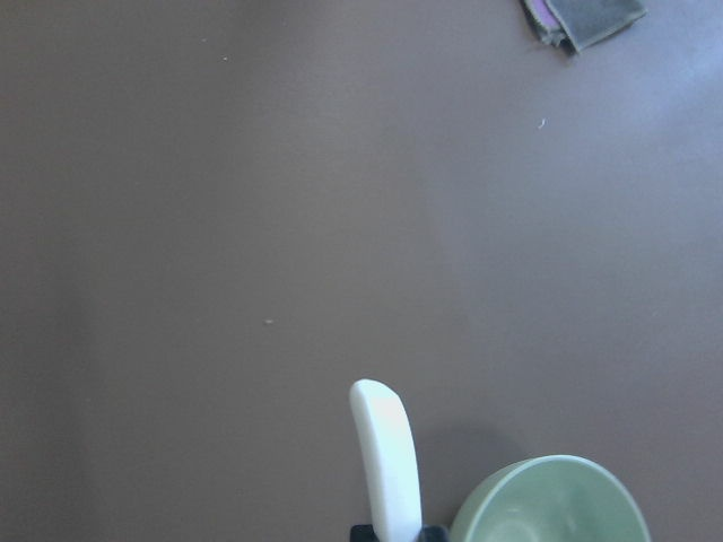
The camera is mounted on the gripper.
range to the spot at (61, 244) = 29.0 cm
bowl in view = yes
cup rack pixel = no cup rack in view
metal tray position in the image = metal tray not visible
